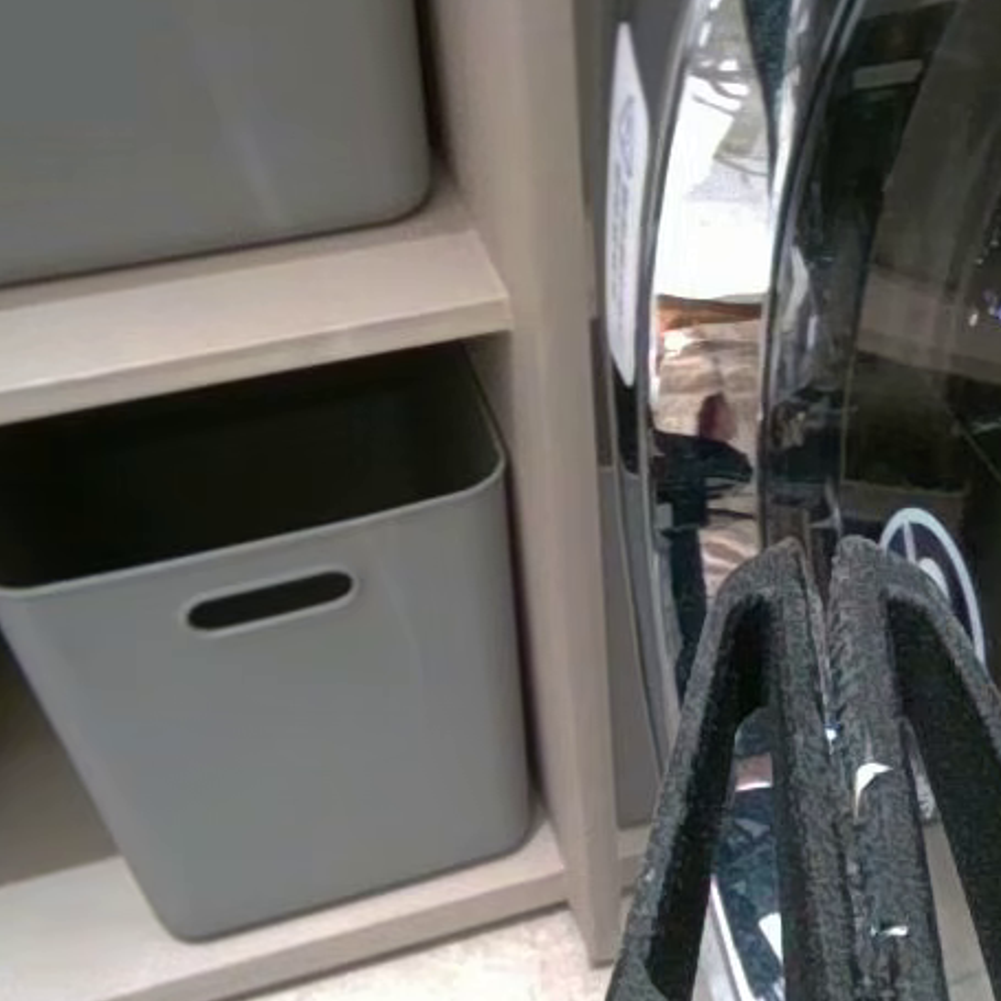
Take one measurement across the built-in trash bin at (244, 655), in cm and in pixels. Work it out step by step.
Physical span ≈ 24.1 cm
Edges: (38, 696), (509, 603)
Apparent span = √((509 - 38)² + (696 - 603)²) = 480 px
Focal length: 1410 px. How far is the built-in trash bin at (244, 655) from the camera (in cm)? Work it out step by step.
Depth = focal length × physical span / apparent span = 1410 × 24.1 / 480 = 70.8 cm
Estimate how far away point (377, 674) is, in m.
0.766
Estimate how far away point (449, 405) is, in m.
0.817
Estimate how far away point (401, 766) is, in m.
0.822
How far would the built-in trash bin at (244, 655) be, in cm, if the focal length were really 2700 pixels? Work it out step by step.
Depth = focal length × physical span / apparent span = 2700 × 24.1 / 480 = 135.6 cm
